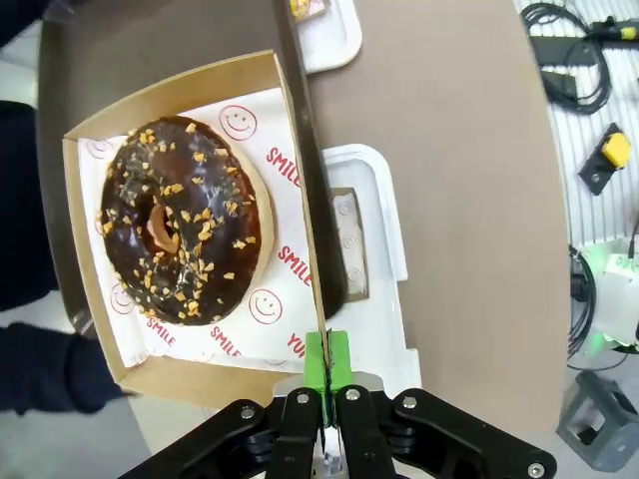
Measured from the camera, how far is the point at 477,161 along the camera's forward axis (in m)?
0.443

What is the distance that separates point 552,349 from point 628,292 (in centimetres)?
19.5

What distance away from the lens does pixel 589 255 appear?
55.5 centimetres

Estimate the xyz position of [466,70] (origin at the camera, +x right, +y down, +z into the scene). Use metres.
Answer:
(0.202, -0.239, 0.427)

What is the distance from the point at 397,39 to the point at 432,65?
2.37 inches

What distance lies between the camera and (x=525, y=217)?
444mm

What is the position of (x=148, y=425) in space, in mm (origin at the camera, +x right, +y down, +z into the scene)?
(-937, 995, 1662)

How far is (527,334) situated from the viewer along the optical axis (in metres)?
0.464

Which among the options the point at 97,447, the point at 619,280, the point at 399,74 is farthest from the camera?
the point at 97,447

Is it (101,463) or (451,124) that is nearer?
(451,124)

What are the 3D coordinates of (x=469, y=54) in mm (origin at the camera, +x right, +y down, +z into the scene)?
(209, -264, 423)

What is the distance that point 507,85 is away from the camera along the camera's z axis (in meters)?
0.422

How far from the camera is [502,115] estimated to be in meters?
0.429

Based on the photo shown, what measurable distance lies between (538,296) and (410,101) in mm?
332

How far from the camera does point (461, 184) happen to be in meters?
0.451

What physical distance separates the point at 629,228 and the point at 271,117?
75.5cm

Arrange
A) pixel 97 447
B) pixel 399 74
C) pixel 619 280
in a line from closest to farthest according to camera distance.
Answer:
1. pixel 399 74
2. pixel 619 280
3. pixel 97 447

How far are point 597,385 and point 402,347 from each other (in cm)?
140.8

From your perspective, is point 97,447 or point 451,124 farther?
point 97,447

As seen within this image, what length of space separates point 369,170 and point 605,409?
149.2 cm

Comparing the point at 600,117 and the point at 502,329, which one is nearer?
the point at 502,329

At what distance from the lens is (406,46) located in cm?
43.4

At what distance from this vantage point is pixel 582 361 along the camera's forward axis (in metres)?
0.585
